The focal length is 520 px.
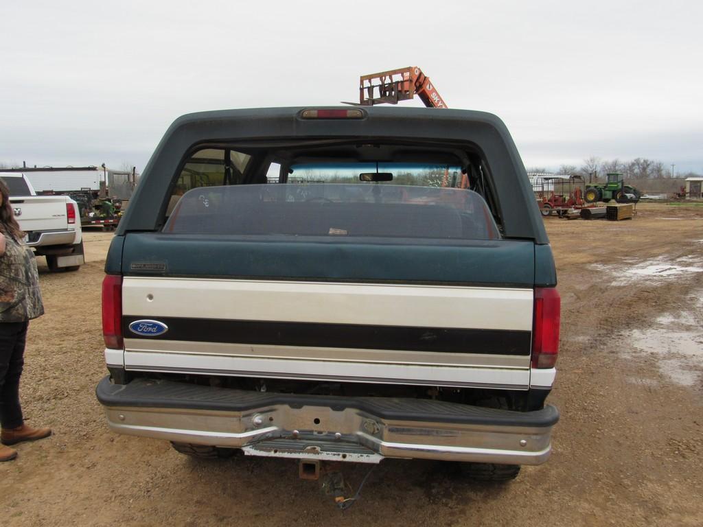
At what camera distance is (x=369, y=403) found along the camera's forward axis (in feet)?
7.69

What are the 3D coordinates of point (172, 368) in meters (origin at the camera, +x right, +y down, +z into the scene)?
(-0.85, 0.50, 2.48)

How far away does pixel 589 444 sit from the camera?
368 centimetres

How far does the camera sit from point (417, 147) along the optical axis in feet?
10.0

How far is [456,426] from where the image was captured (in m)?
2.21

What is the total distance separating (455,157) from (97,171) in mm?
28957

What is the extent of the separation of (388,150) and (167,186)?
4.92ft

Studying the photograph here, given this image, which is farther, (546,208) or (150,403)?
(546,208)

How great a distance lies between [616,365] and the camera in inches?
208

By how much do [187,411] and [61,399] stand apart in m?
2.64

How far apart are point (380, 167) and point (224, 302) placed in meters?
1.91

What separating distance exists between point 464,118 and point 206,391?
5.95 feet

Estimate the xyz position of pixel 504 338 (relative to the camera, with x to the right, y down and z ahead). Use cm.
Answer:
(66, 32, 225)

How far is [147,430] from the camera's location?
94.7 inches

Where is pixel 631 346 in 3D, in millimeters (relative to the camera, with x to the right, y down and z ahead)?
(3186, 942, 5938)

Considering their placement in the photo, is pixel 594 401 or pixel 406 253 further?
pixel 594 401

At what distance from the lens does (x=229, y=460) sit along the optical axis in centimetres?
342

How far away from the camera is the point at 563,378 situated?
4.91m

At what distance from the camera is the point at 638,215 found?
1302 inches

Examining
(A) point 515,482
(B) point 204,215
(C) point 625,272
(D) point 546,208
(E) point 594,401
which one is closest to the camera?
(B) point 204,215

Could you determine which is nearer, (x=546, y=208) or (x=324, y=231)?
(x=324, y=231)

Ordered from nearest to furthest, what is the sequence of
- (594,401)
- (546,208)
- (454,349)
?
(454,349)
(594,401)
(546,208)

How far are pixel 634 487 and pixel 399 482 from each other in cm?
141
